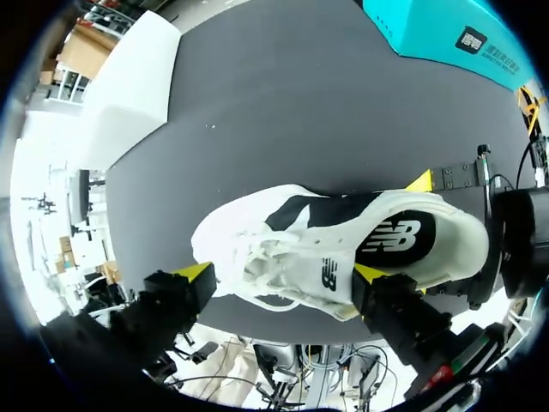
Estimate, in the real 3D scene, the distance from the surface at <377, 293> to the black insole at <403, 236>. About 10.2 centimeters.
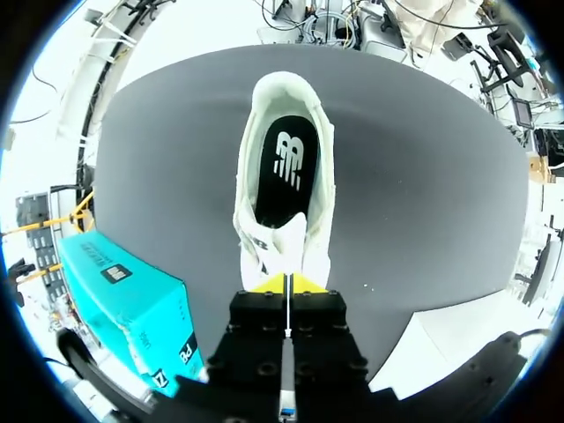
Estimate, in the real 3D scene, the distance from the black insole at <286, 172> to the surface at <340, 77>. About 16.4 centimeters.
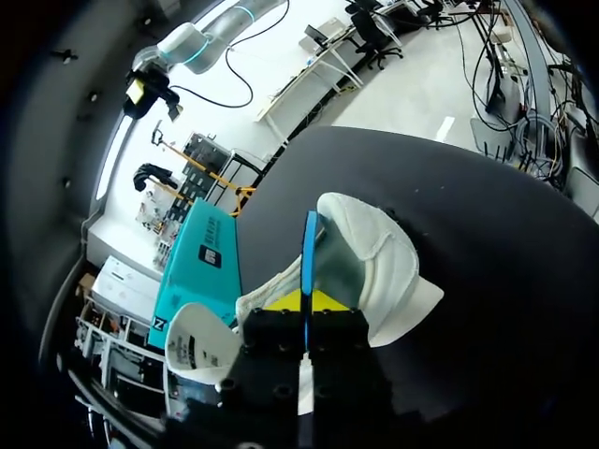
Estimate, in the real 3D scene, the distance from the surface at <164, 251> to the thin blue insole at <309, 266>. About 381.3 centimeters.
